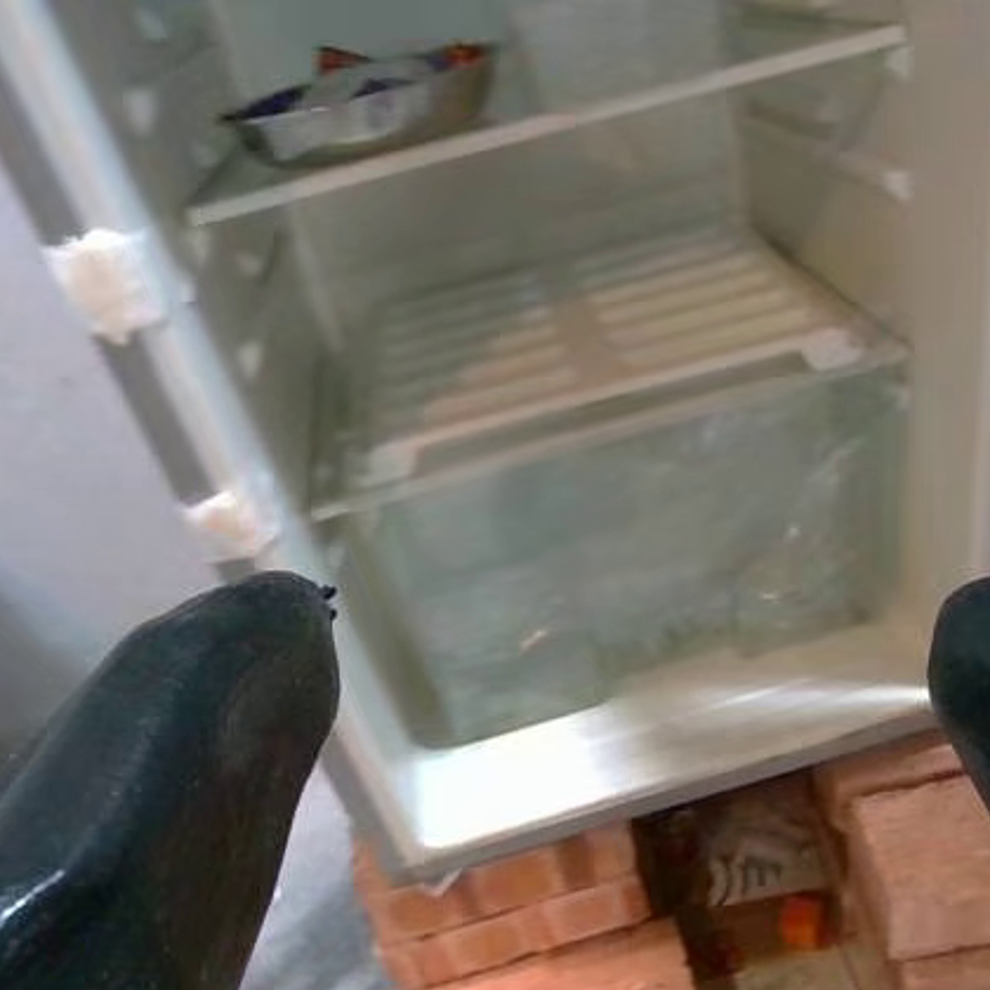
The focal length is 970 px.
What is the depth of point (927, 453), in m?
0.61
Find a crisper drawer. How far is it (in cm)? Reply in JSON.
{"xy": [531, 588], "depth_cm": 65.3}
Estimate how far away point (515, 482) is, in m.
0.60
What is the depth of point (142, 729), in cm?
6.5
